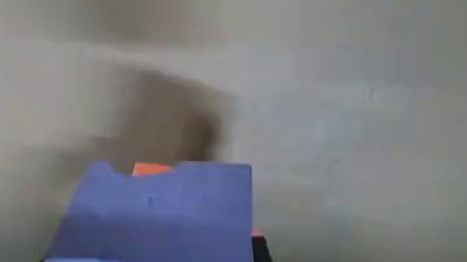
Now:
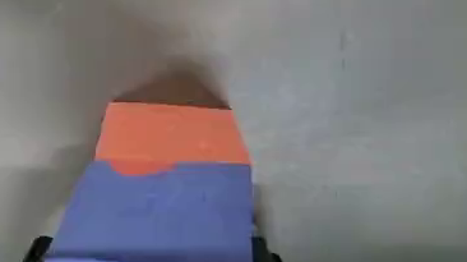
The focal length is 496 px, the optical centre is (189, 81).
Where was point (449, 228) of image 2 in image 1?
[422, 247]
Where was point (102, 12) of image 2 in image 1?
[189, 40]
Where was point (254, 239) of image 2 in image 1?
on the gripper
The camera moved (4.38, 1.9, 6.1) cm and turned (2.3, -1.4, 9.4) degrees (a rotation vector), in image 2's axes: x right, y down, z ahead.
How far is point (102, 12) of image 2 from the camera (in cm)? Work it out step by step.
In image 1: (189, 40)
Lens distortion: small
Without the rotation = (189, 40) rotated by (-2.3, 1.4, -9.4) degrees = (196, 59)
Shift in x = 196 - 102 = 94 px
Pixels from centre = 196 - 189 = 7 px
Depth = (focal length * move right - pixels from centre * move ahead) / shift = (496 * 4.38 - 7 * 6.1) / 94 = (2172.48 - 42.7) / 94 = 2129.78 / 94 = 22.7 cm
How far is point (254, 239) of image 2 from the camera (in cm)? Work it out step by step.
In image 1: it moves with the camera, so can't triangulate
Depth ~ 14.4 cm
